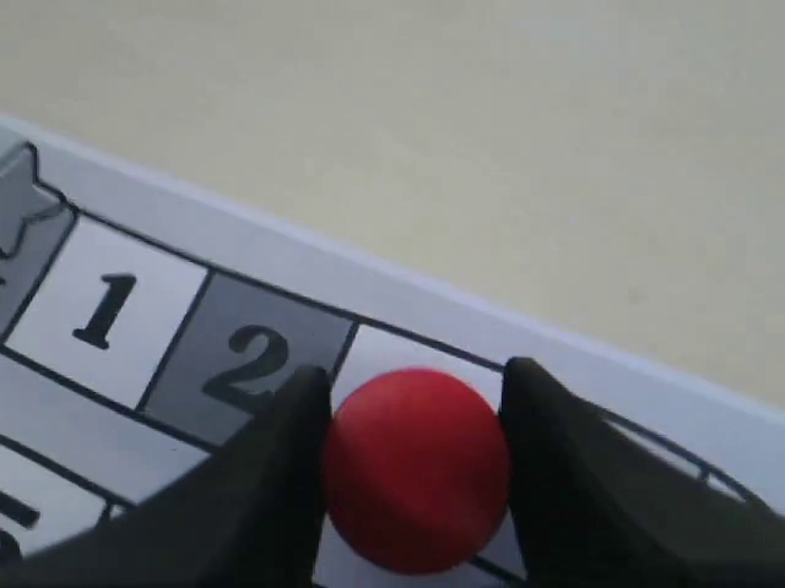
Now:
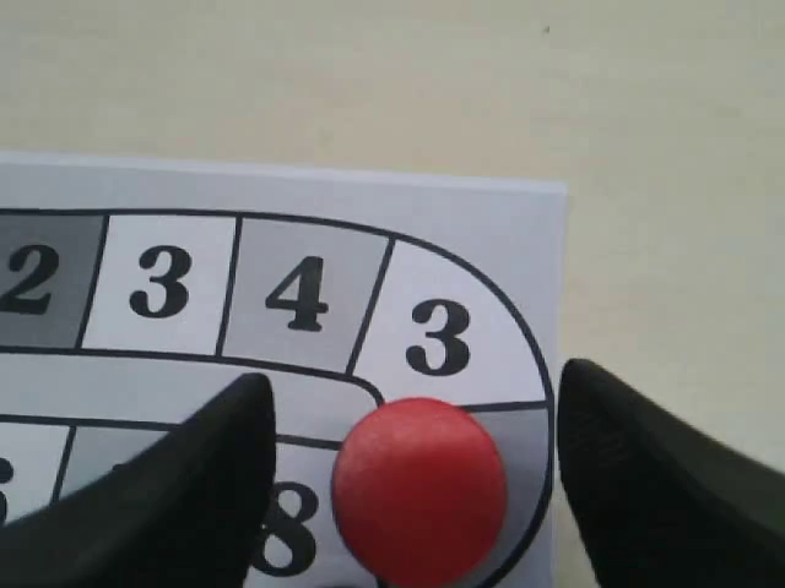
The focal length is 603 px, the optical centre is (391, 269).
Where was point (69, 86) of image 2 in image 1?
[335, 136]
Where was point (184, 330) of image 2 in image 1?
hidden
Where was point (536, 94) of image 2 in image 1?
out of view
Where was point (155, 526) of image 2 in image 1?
on the gripper
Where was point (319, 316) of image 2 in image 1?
hidden
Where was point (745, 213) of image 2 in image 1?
out of view
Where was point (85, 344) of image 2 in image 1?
hidden
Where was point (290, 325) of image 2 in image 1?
hidden
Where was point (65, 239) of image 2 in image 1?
[300, 335]
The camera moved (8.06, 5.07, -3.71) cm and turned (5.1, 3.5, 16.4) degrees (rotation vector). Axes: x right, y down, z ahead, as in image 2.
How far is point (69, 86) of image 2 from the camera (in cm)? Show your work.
Match in image 1: (335, 136)
Lens distortion: small
Without the rotation = (335, 136) rotated by (-5.1, -3.5, -16.4) degrees = (271, 216)
Parallax in x = 271 - 69 = 202 px
Pixels from centre = 271 - 391 = -120 px
Depth = (focal length * move right - pixels from centre * move ahead) / parallax = (603 * 8.06 - (-120) * (-3.71)) / 202 = (4860.18 - 445.2) / 202 = 4414.98 / 202 = 21.9 cm
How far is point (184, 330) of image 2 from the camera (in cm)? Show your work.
Match in image 1: hidden, so can't triangulate
Estimated depth ≈ 18.9 cm
